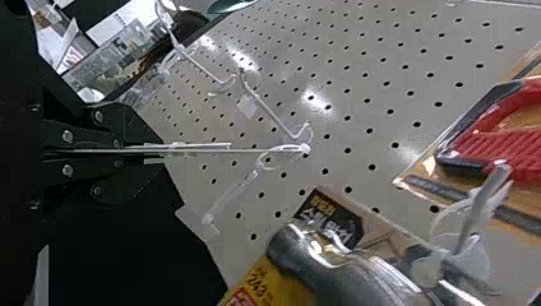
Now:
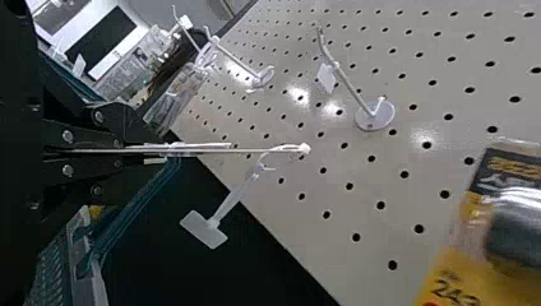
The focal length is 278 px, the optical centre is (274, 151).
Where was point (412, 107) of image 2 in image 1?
[326, 137]
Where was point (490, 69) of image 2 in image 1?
[389, 116]
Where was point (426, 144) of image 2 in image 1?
[325, 171]
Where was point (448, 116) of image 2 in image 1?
[347, 150]
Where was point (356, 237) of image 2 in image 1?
[253, 237]
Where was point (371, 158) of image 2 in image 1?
[283, 175]
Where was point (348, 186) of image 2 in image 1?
[260, 195]
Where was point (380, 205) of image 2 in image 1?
[278, 215]
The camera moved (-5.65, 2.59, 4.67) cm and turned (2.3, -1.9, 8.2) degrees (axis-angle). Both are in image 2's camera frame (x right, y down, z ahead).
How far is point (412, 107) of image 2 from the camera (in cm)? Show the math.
In image 1: (326, 137)
Lens distortion: small
Corrected for the turn = (326, 137) rotated by (-2.3, 1.9, -8.2) degrees = (334, 140)
Disparity in x = 334 - 412 = -78 px
Pixels from centre = 334 - 274 = 60 px
Depth = (focal length * move right - pixels from centre * move ahead) / disparity = (278 * (-5.65) - 60 * 4.67) / (-78) = (-1570.7 - 280.2) / (-78) = -1850.9 / (-78) = 23.7 cm
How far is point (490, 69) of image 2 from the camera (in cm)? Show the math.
In image 1: (389, 116)
Lens distortion: small
Corrected for the turn = (389, 116) rotated by (-2.3, 1.9, -8.2) degrees = (394, 110)
Disparity in x = 394 - 490 = -96 px
Pixels from centre = 394 - 274 = 120 px
Depth = (focal length * move right - pixels from centre * move ahead) / disparity = (278 * (-5.65) - 120 * 4.67) / (-96) = (-1570.7 - 560.4) / (-96) = -2131.1 / (-96) = 22.2 cm
